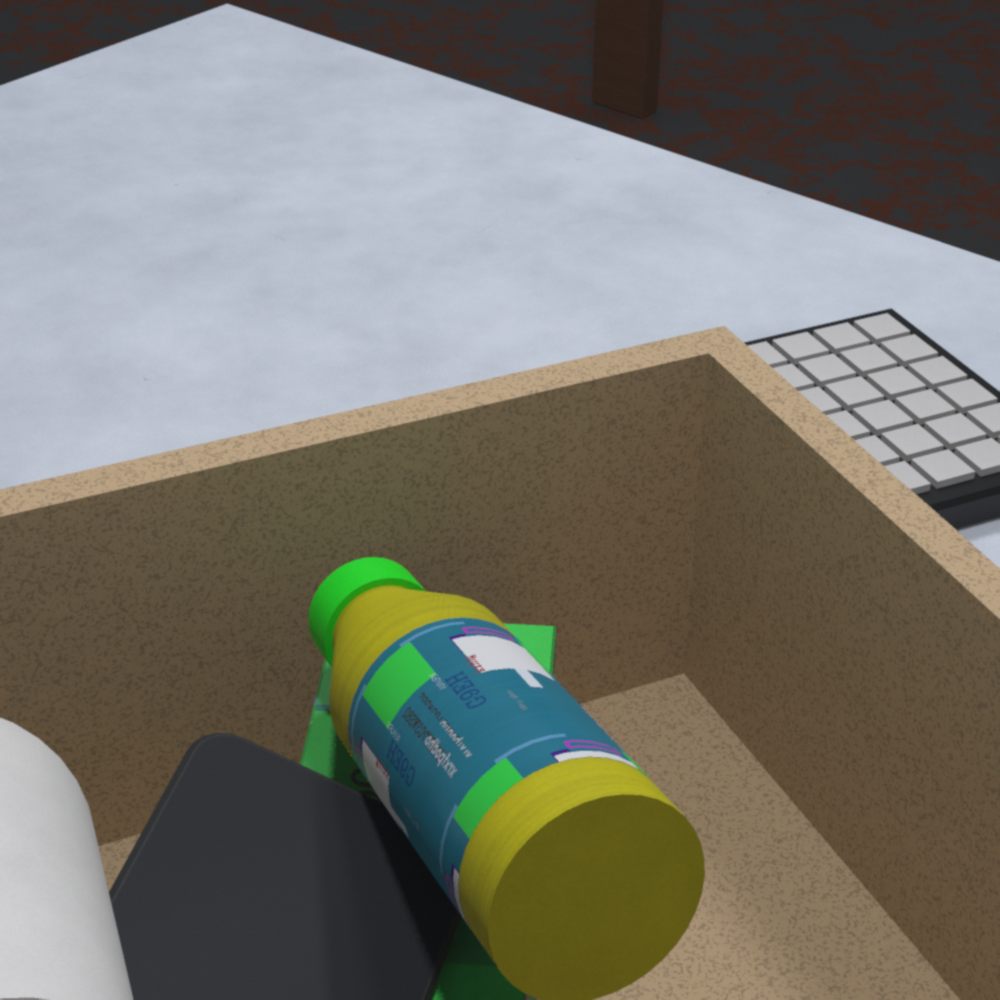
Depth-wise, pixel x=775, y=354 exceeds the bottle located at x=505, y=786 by 38.4 cm.
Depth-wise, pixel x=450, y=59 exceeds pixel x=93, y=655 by 306.7 cm.
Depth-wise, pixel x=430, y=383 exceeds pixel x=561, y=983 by 39.4 cm.
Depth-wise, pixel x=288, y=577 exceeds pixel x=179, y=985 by 14.0 cm.
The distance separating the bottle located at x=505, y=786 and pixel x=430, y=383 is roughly 41.1 cm.
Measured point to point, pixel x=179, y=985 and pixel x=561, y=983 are 7.8 cm apart.
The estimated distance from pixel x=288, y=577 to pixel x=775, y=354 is 29.3 cm.
